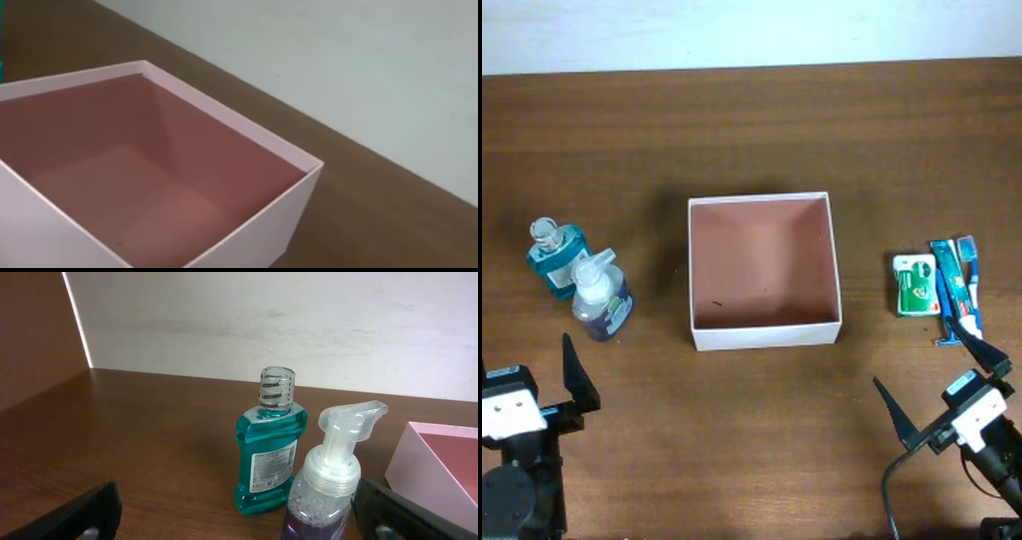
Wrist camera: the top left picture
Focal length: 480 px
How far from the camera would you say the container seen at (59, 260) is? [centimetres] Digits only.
24.3

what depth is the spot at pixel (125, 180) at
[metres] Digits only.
0.424

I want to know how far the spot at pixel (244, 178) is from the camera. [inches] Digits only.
15.9

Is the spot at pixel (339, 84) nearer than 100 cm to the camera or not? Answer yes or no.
Yes.

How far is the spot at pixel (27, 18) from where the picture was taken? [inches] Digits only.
27.6

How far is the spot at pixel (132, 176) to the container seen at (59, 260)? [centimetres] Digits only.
19.3

